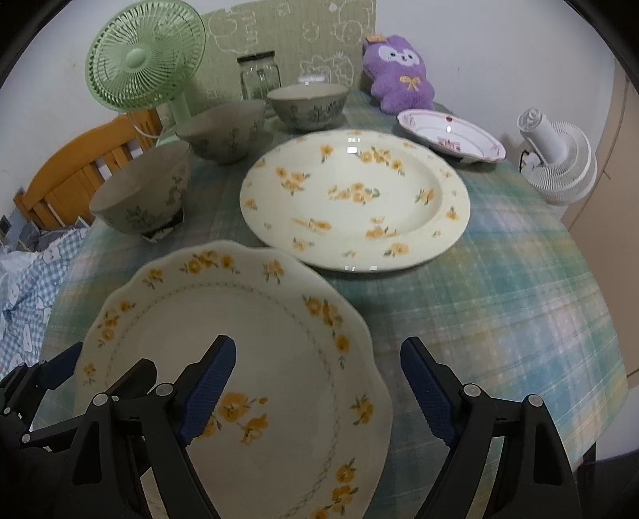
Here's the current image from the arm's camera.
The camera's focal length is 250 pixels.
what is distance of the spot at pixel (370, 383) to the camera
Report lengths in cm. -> about 10.6 centimetres
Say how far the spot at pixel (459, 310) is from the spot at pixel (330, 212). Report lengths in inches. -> about 5.3 inches
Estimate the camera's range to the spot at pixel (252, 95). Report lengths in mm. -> about 353 millimetres
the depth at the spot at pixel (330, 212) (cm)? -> about 21.3 centimetres
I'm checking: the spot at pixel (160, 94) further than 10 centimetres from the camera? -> yes
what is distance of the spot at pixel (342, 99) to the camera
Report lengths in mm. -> about 283 millimetres
